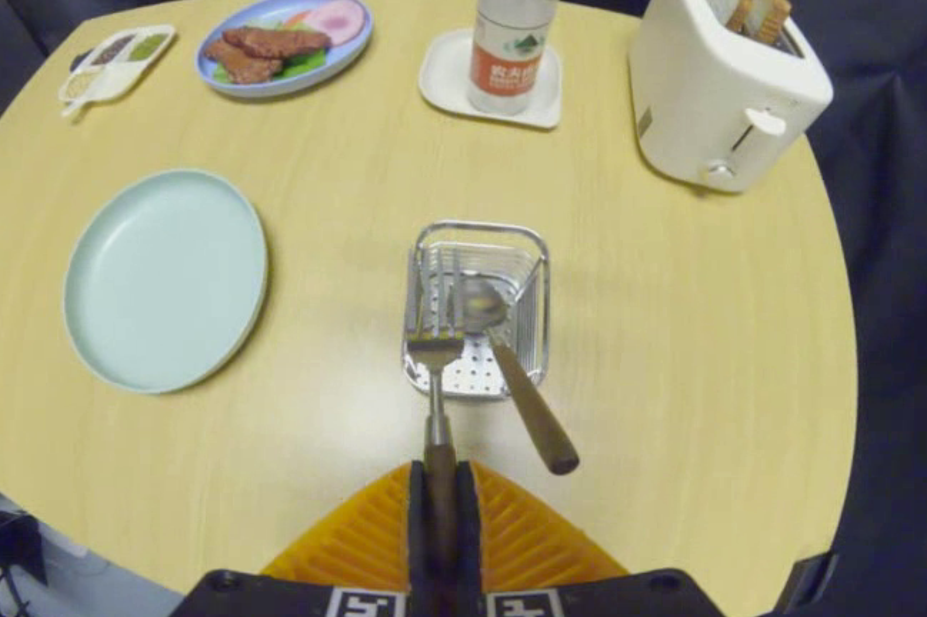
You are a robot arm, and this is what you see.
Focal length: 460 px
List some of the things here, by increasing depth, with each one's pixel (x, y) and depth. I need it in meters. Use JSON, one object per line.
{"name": "light green plate", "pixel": [167, 280], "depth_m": 0.339}
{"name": "brown cooked meat", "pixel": [240, 67], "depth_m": 0.406}
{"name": "brown cooked meat", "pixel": [260, 43], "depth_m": 0.408}
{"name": "white square plate", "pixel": [444, 74], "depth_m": 0.427}

